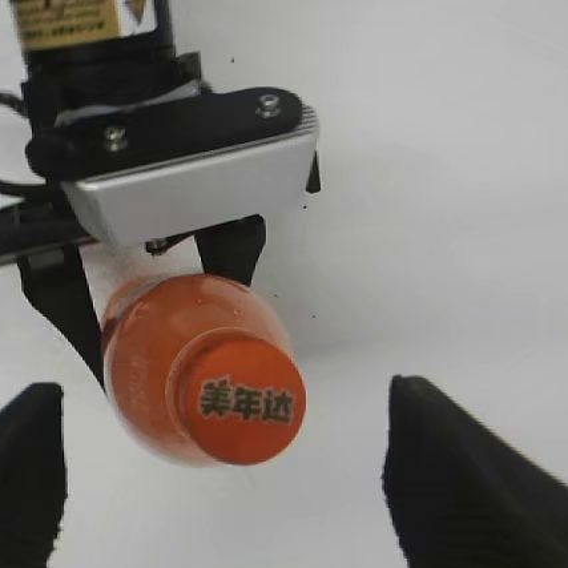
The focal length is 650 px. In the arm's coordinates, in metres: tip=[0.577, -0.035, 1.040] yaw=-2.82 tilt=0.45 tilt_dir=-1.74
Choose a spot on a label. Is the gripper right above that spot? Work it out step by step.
Label: pixel (49, 23)
Where the gripper would land: (206, 408)
Gap right in the picture ≈ -0.033 m
Gap up in the picture ≈ 0.111 m
Picture right, in the arm's axes = (cos(yaw), sin(yaw)) = (cos(-2.82), sin(-2.82)) = (-0.949, -0.316)
Picture up, in the arm's axes = (-sin(yaw), cos(yaw)) = (0.316, -0.949)
Move = gap right * picture right + gap up * picture up = -0.033 * (-0.949, -0.316) + 0.111 * (0.316, -0.949) = (0.066, -0.095) m
New position = tip + move = (0.577, -0.035) + (0.066, -0.095) = (0.643, -0.130) m
Distance to move = sqrt(0.066^2 + (-0.095)^2) = 0.116 m
Lined up (within 0.02 m)? 0.116 >= 0.02, so no
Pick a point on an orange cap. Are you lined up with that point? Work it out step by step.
Orange cap: pixel (241, 389)
Where the gripper would land: (206, 408)
Gap right in the picture ≈ 0.009 m
Gap up in the picture ≈ 0.003 m
Picture right, in the arm's axes = (cos(yaw), sin(yaw)) = (cos(-2.82), sin(-2.82)) = (-0.949, -0.316)
Picture up, in the arm's axes = (-sin(yaw), cos(yaw)) = (0.316, -0.949)
Move = gap right * picture right + gap up * picture up = 0.009 * (-0.949, -0.316) + 0.003 * (0.316, -0.949) = (-0.008, -0.006) m
New position = tip + move = (0.577, -0.035) + (-0.008, -0.006) = (0.569, -0.041) m
Distance to move = sqrt((-0.008)^2 + (-0.006)^2) = 0.010 m
Lined up (within 0.02 m)? 0.010 < 0.02, so yes
